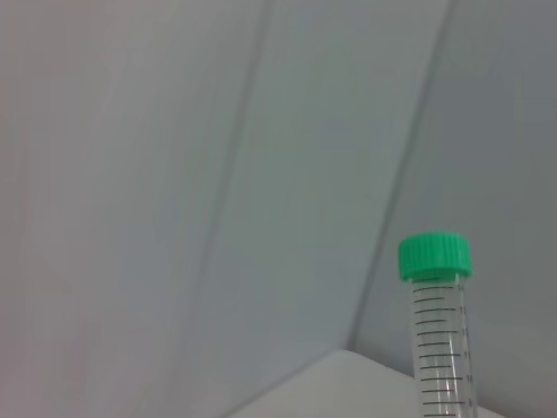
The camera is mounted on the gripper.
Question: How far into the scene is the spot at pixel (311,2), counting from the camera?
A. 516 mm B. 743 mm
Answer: A.

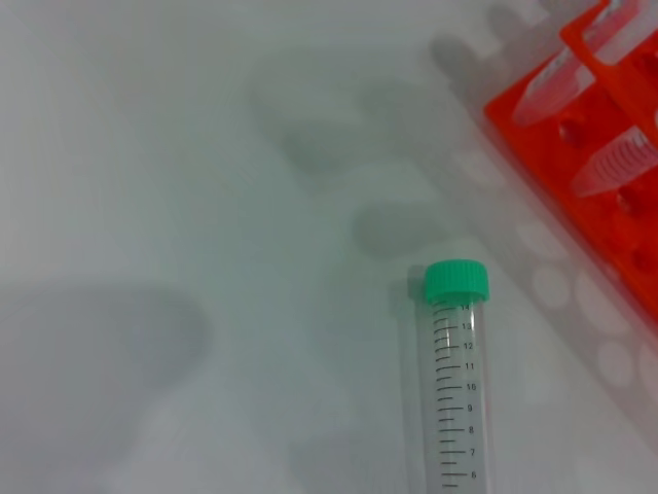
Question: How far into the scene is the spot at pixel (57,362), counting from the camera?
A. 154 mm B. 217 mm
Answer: A.

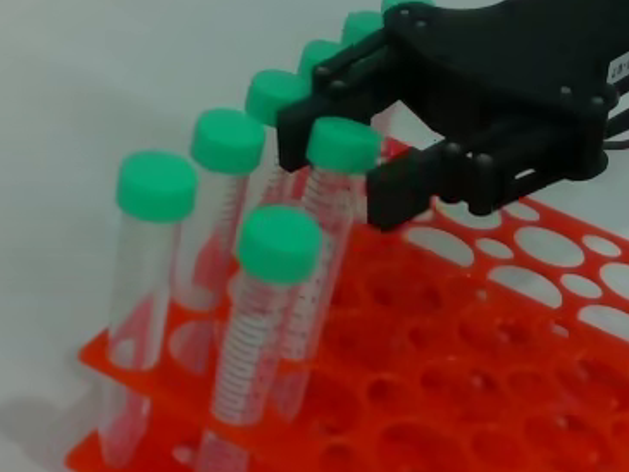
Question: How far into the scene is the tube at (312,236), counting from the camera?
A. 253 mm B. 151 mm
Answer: A.

